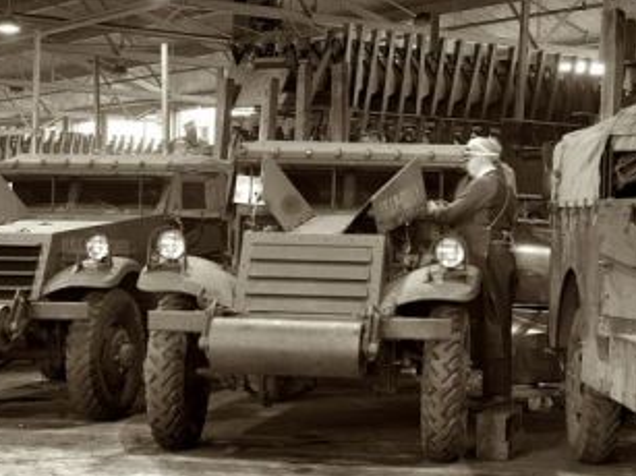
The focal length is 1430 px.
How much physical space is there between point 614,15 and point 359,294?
736 centimetres

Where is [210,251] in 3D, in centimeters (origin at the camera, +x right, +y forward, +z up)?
(-73, 962, -9)

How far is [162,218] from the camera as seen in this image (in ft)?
31.0

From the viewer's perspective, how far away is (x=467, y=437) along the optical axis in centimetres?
776

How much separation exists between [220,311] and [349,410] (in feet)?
7.80

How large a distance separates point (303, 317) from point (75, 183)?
2.98m

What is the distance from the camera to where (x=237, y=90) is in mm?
14801

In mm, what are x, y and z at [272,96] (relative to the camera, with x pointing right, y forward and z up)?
(-474, 14822, 1467)

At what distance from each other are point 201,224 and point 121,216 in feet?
1.80

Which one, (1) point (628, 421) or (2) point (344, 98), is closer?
(1) point (628, 421)

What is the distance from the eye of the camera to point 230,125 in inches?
589

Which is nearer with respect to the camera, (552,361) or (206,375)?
(206,375)

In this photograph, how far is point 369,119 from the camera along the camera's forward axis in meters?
14.5

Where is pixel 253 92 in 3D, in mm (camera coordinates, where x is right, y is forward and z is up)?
(-685, 15203, 1550)

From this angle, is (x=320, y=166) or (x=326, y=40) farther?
(x=326, y=40)

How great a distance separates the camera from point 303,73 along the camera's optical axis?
47.9ft

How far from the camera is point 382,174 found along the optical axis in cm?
867

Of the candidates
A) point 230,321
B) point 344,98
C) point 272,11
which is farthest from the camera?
point 272,11

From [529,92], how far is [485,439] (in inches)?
330

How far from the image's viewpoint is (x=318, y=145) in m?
8.65

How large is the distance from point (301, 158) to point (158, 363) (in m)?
1.89

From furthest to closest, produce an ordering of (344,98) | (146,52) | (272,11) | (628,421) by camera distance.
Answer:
(146,52), (272,11), (344,98), (628,421)

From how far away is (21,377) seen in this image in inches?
441
